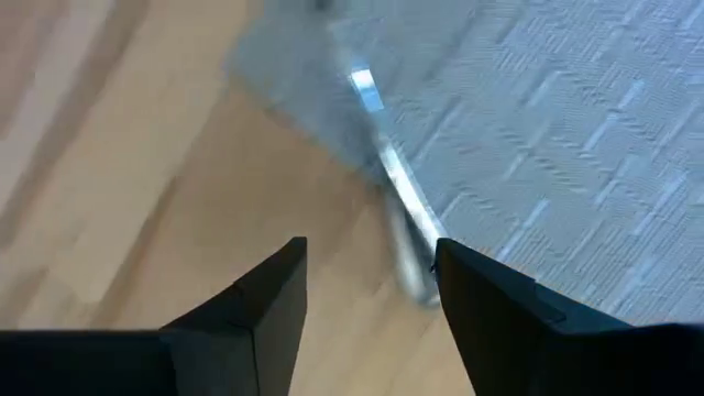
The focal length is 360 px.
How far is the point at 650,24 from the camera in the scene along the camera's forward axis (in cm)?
12.5

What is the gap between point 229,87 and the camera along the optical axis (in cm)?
12.4

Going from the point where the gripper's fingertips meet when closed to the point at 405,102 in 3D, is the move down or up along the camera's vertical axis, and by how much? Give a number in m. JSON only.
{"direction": "up", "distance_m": 0.052}

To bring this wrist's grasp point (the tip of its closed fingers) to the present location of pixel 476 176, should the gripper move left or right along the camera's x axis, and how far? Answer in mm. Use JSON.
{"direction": "right", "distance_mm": 35}

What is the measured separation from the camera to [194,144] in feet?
0.413

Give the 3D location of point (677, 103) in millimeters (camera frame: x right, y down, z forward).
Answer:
(119, -35, 129)

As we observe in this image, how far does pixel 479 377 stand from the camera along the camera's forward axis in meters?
0.082

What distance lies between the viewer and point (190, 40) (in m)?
0.122

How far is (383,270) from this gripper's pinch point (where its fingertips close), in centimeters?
2.5

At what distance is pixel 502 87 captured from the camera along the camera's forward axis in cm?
12.6

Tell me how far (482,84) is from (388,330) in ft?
0.316

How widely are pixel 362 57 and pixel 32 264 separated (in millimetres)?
141

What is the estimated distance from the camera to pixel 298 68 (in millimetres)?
124

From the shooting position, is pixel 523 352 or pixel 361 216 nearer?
pixel 523 352

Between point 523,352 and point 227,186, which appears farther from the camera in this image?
point 227,186

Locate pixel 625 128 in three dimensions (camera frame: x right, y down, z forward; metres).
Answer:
(0.100, -0.026, 0.129)

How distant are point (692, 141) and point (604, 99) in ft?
0.123

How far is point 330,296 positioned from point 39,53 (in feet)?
0.433

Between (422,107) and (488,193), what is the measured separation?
3.9 cm

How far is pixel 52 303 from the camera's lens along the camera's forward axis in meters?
0.131

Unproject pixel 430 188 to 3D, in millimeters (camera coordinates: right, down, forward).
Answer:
(29, -4, 129)

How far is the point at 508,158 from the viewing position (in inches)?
5.08

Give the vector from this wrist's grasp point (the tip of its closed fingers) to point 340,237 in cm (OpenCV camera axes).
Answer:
(-1.4, -0.5, 2.2)

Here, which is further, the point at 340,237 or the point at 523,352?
the point at 340,237

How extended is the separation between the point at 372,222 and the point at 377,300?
0.098 feet
